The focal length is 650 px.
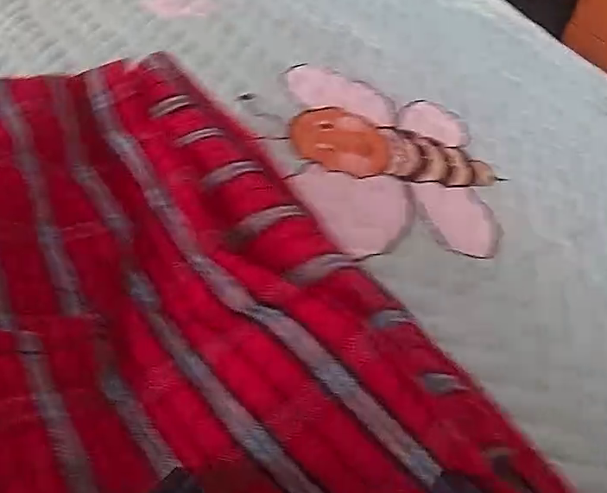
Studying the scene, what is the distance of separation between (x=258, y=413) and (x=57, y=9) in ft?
1.22

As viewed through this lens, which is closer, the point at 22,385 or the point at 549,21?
the point at 22,385

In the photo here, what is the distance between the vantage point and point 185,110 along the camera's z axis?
0.24 meters

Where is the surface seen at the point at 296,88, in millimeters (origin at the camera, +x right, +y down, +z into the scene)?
(-4, -93, 369)

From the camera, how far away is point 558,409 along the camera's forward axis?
22.1cm

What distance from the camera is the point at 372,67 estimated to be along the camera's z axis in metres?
0.41

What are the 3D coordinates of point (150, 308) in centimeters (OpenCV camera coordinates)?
(-4.4, 1.7, 18.2)

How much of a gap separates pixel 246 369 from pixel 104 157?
0.324ft

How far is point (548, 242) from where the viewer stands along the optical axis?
11.91 inches

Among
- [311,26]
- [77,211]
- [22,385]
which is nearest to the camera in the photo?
[22,385]

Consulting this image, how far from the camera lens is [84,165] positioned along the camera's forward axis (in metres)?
0.21

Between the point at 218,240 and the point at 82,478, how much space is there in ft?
0.29

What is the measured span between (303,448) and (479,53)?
1.283 ft

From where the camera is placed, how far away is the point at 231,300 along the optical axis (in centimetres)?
18.2

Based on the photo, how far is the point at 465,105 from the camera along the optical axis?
0.39m

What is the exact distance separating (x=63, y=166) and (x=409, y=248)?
0.15 metres

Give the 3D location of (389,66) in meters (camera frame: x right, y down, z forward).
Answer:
(0.057, -0.121, 0.416)

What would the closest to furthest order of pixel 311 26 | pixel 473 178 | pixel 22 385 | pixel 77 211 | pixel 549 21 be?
pixel 22 385 → pixel 77 211 → pixel 473 178 → pixel 311 26 → pixel 549 21

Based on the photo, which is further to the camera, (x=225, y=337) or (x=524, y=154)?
(x=524, y=154)

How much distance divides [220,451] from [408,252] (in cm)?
14.3

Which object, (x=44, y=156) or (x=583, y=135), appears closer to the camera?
(x=44, y=156)

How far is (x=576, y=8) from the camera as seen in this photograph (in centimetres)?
102.5

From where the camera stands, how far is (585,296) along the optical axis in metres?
0.28
